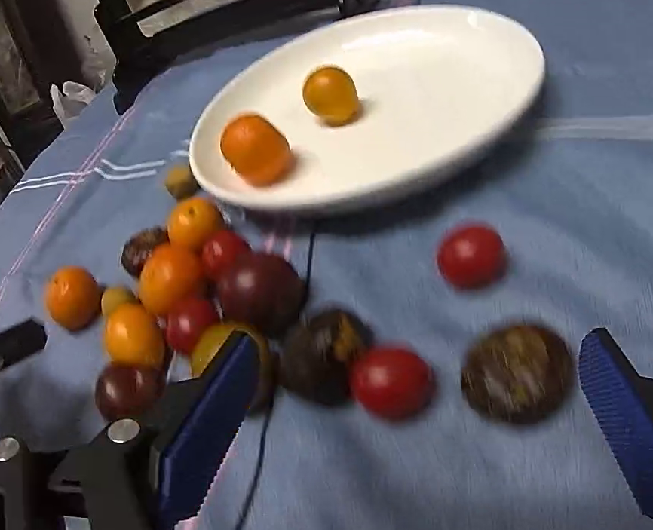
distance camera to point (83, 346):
27.9 centimeters
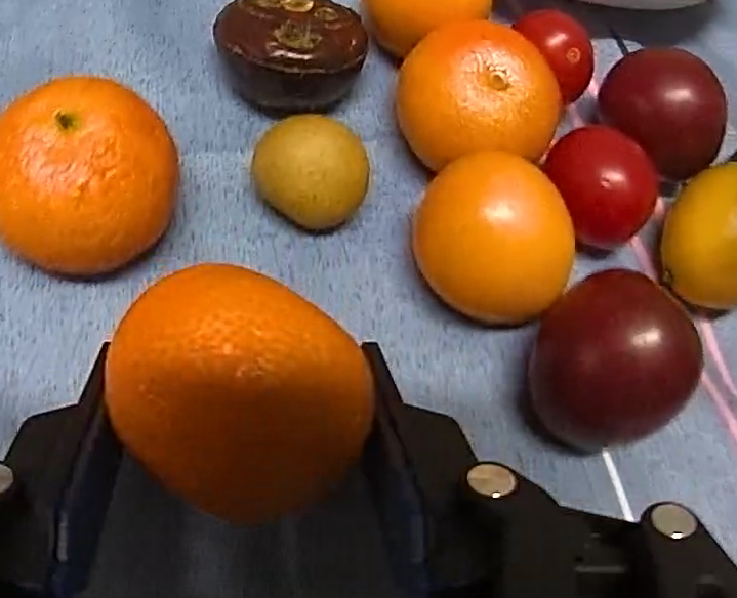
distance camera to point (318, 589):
11.4 centimeters
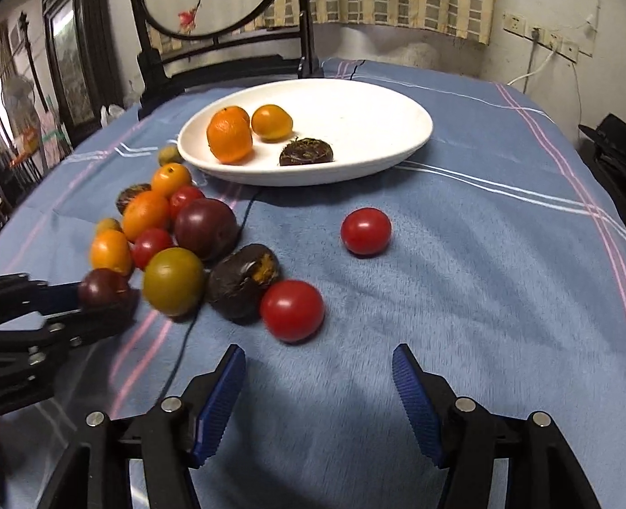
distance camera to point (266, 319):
12.7 centimeters
